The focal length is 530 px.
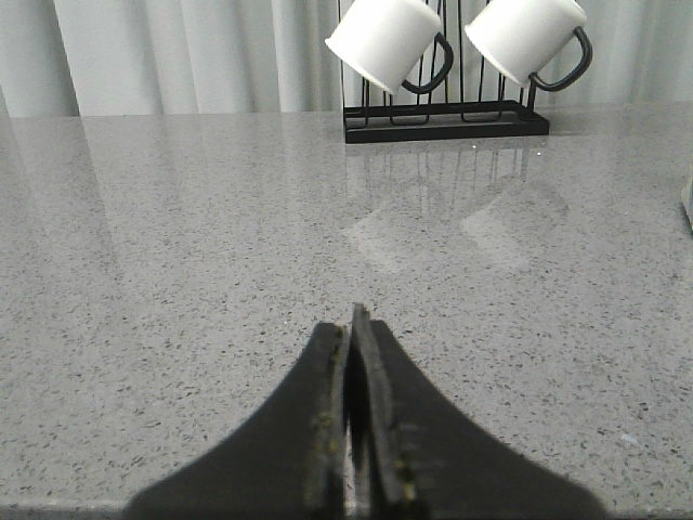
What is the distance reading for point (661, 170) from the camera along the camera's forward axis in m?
0.47

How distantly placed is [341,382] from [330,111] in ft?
2.28

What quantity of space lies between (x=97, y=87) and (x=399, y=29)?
18.70 inches

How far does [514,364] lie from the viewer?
0.783 ft

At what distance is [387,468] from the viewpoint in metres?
0.07

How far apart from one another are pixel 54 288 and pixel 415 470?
0.31 m

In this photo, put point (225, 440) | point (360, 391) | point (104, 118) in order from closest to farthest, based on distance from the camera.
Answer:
point (225, 440), point (360, 391), point (104, 118)

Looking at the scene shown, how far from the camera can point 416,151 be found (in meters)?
0.56

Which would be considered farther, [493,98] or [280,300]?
[493,98]

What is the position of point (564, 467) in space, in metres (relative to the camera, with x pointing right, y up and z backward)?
(0.076, -0.081, -0.188)

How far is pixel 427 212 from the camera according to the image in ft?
1.32

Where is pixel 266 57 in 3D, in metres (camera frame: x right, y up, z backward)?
(-0.114, 0.253, -0.757)

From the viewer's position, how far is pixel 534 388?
0.23 metres

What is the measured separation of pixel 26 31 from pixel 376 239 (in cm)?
65.2

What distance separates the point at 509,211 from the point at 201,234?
0.23 meters

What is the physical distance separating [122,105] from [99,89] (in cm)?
3.7

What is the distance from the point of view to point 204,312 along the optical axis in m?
0.29

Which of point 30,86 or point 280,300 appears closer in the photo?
point 280,300

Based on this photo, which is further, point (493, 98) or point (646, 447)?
point (493, 98)

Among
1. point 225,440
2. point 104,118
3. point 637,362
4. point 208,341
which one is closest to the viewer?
point 225,440

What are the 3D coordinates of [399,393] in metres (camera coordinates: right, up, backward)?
(0.008, -0.025, -0.085)

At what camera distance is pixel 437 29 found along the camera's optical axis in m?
0.54

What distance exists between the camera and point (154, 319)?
284 millimetres
